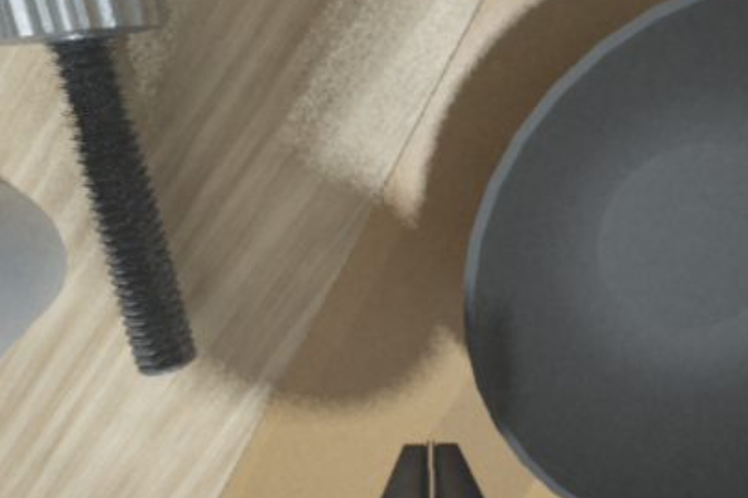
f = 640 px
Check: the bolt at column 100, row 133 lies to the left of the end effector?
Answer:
Yes
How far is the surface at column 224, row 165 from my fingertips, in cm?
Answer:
12.1 cm
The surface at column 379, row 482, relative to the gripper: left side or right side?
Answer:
Left
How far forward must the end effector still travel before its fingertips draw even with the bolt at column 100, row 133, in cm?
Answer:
4.7 cm
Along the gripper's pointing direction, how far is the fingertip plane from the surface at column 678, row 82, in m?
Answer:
0.064 m
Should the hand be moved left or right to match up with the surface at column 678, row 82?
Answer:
Right
